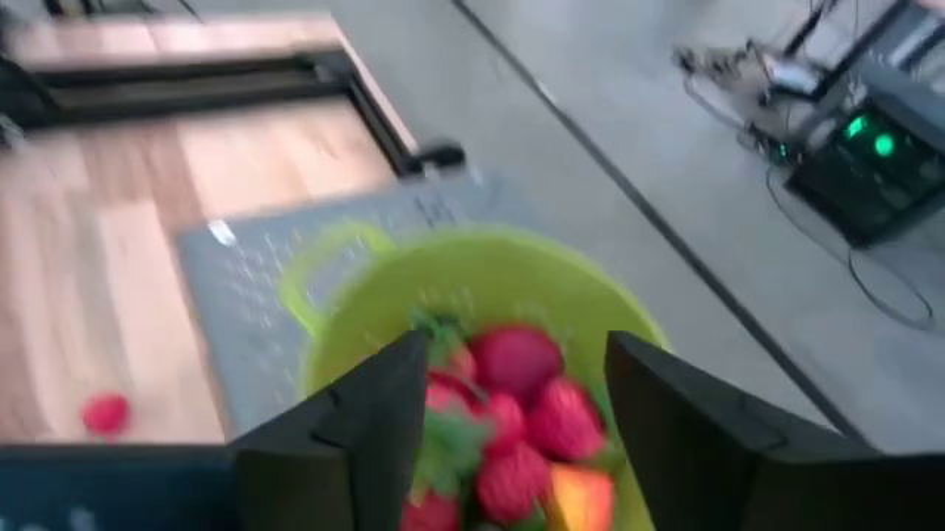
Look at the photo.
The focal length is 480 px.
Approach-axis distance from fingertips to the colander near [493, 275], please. 4.8 in
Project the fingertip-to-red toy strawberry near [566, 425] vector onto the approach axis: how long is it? 2.3 in
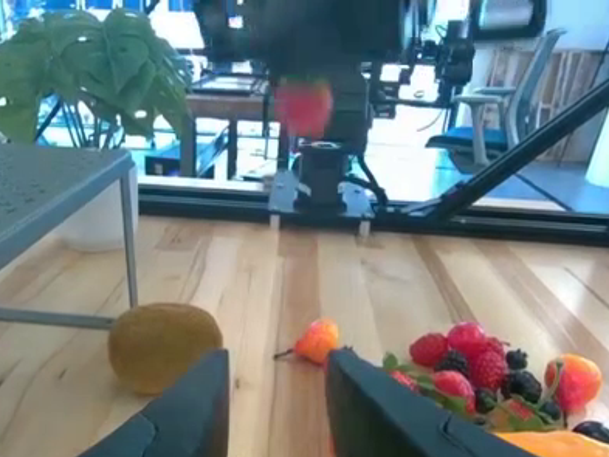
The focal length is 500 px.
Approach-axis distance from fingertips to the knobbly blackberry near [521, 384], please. 7.2 in
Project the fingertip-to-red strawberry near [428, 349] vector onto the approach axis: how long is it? 8.6 in
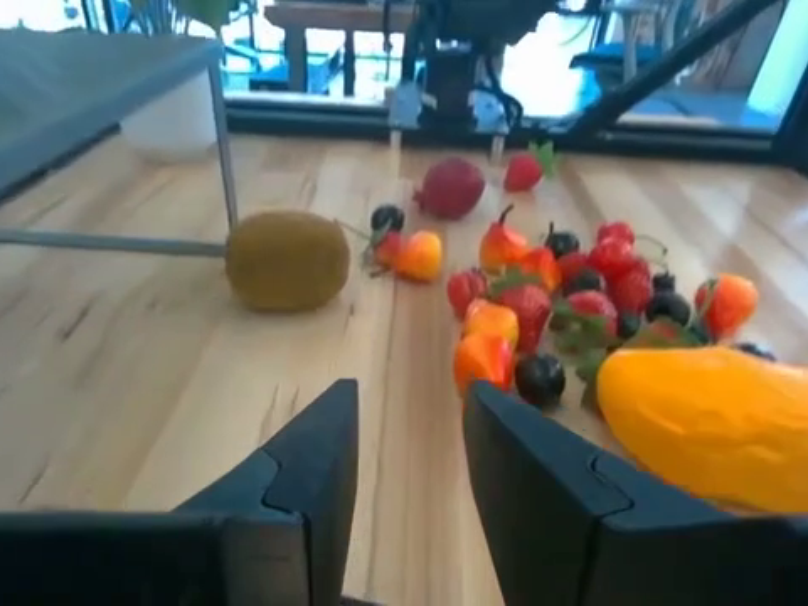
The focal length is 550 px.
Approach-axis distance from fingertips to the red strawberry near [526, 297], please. 7.1 in
